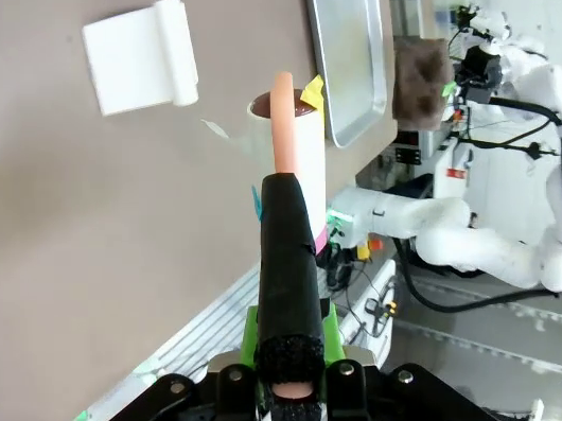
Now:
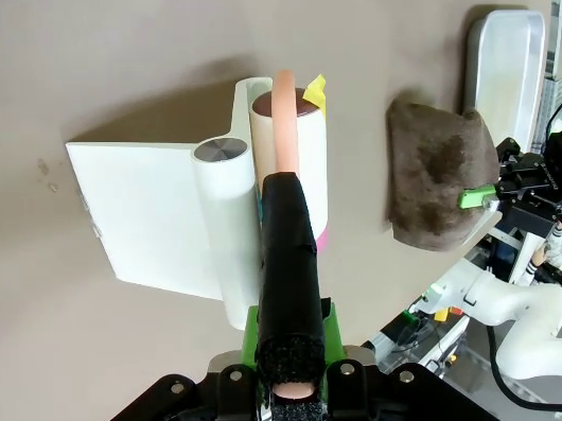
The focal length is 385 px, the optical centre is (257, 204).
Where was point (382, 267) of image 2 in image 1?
hidden
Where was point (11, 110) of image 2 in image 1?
[55, 9]
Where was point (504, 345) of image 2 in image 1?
[418, 242]
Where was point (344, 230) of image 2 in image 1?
[242, 115]
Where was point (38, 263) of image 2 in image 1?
[60, 99]
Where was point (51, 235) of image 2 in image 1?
[69, 81]
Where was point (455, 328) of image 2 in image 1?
[383, 268]
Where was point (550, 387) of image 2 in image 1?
[508, 338]
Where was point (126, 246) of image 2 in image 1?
[113, 83]
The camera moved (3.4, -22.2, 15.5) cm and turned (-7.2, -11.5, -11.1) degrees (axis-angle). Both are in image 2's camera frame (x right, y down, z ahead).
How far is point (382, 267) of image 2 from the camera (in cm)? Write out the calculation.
In image 1: hidden, so can't triangulate
Depth ≈ 47.3 cm
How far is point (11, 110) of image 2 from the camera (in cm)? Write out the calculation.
In image 1: (55, 9)
Lens distortion: too large to triangulate
Depth ≈ 17.0 cm
